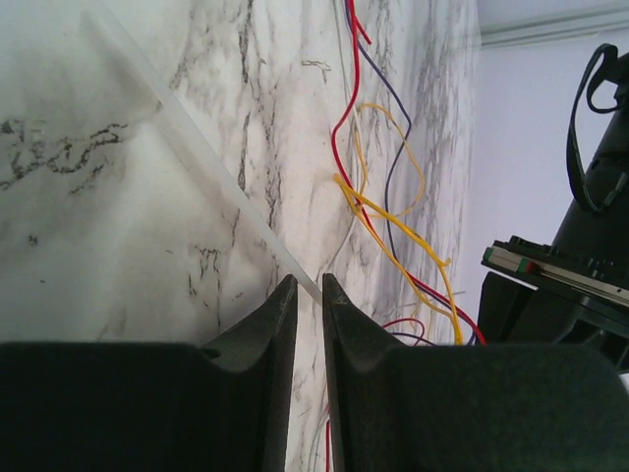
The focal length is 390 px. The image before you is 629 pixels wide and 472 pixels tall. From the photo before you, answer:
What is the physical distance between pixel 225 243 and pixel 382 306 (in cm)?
18.3

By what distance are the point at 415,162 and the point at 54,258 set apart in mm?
310

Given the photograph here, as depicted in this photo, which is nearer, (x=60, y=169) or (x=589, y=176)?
(x=60, y=169)

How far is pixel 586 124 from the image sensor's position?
0.67 metres

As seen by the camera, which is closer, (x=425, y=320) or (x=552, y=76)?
(x=425, y=320)

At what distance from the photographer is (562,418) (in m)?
0.03

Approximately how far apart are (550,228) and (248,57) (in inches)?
27.30

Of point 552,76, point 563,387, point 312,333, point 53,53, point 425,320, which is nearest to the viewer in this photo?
point 563,387

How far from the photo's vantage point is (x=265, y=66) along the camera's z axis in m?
0.14

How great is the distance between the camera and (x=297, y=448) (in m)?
0.18

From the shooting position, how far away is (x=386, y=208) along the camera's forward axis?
27.9 centimetres

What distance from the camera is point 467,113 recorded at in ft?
2.04

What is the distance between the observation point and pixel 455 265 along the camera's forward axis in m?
0.61

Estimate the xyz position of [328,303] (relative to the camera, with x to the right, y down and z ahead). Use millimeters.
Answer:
(4, 19, 114)

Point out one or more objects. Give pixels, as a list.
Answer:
- wires [402, 224]
- translucent white zip tie [197, 147]

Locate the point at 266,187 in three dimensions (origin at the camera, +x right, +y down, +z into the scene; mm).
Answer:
(-19, -20, 149)

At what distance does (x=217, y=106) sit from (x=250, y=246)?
0.163 feet

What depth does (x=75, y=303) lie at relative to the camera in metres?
0.09
